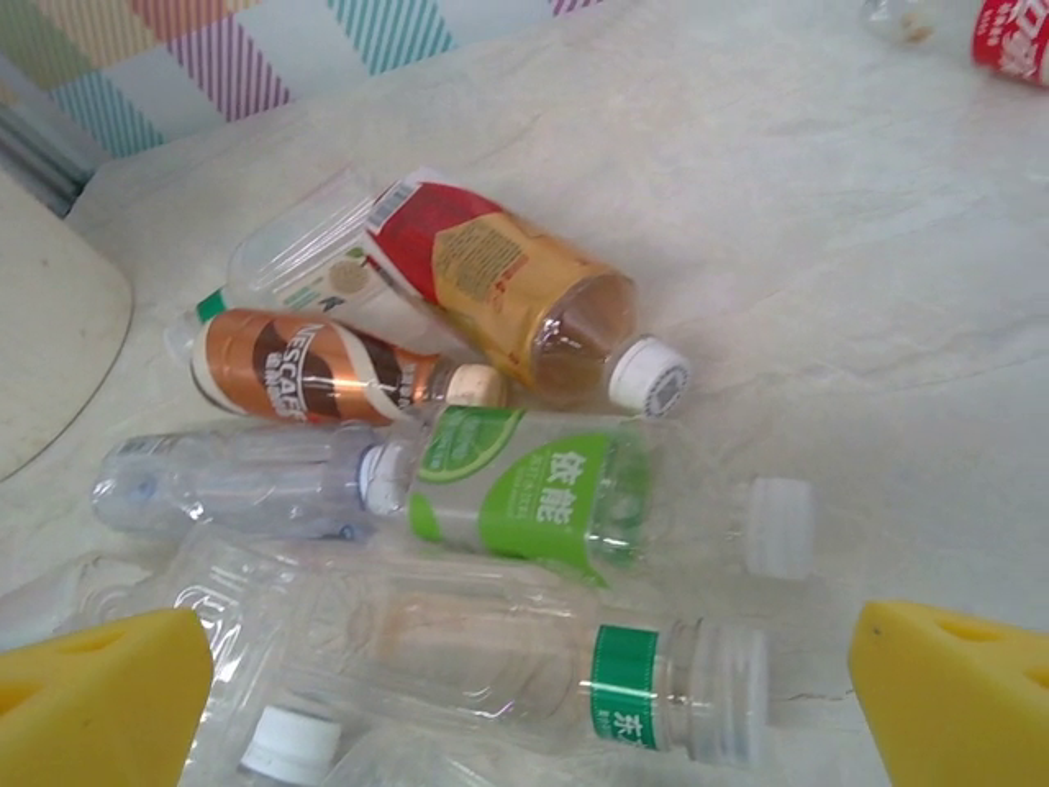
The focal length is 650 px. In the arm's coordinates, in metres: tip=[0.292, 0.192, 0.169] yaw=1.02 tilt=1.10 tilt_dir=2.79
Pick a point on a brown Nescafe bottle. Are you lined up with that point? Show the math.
Brown Nescafe bottle: at (292, 368)
Going straight down, the gripper lands at: (675, 733)
Error right in the picture ≈ -0.157 m
Error up in the picture ≈ 0.163 m
Picture right, in the arm's axes = (cos(yaw), sin(yaw)) = (cos(1.02), sin(1.02)) = (0.523, 0.852)
Picture up, in the arm's axes = (-sin(yaw), cos(yaw)) = (-0.852, 0.523)
Move = error right × picture right + error up × picture up = -0.157 × (0.523, 0.852) + 0.163 × (-0.852, 0.523) = (-0.221, -0.049) m
Target = tip + move = (0.292, 0.192) + (-0.221, -0.049) = (0.071, 0.143) m
Length of the move = √((-0.221)² + (-0.049)²) = 0.226 m
Lined up (within 0.02 m)? 0.226 ≥ 0.02, so no
